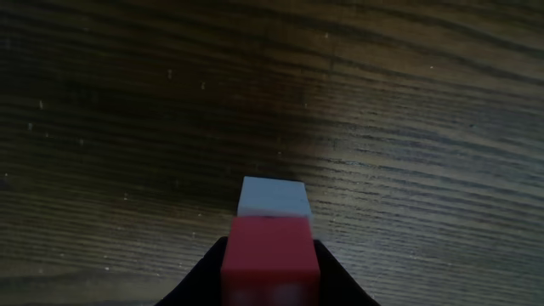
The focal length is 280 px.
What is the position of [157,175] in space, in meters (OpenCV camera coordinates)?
(-0.046, 0.009, 0.118)

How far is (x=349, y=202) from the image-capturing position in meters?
0.122

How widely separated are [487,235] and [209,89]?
5.57 inches

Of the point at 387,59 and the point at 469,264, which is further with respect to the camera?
the point at 469,264

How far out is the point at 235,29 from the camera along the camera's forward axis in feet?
0.326

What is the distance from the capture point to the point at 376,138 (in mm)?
113

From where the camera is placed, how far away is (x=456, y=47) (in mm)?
101

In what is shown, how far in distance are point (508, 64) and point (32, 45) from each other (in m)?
0.178

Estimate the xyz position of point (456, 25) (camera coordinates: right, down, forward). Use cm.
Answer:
(6.9, -4.6, 9.9)

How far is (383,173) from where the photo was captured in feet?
0.386

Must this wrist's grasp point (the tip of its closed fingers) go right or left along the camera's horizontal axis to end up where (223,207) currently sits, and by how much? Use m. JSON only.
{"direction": "left", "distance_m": 0.019}

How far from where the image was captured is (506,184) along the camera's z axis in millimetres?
119

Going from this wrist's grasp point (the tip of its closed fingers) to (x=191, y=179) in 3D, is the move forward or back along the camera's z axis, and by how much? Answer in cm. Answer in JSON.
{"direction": "forward", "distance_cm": 2.2}

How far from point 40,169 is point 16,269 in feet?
0.191

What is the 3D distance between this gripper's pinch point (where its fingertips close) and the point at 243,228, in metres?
0.015

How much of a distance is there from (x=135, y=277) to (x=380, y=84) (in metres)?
0.143

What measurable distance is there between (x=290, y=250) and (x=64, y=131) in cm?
10.2

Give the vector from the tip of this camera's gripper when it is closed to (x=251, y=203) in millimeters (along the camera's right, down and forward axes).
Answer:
(-6, -17, 5)

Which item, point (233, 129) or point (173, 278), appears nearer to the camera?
point (233, 129)

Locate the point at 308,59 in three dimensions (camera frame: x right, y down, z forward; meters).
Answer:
(0.016, -0.035, 0.103)

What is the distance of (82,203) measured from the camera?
0.122 metres

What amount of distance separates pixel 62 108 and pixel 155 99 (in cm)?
3.8

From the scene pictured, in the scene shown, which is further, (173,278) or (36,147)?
(173,278)

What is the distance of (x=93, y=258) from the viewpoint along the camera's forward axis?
5.19 inches

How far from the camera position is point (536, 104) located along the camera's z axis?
108 millimetres
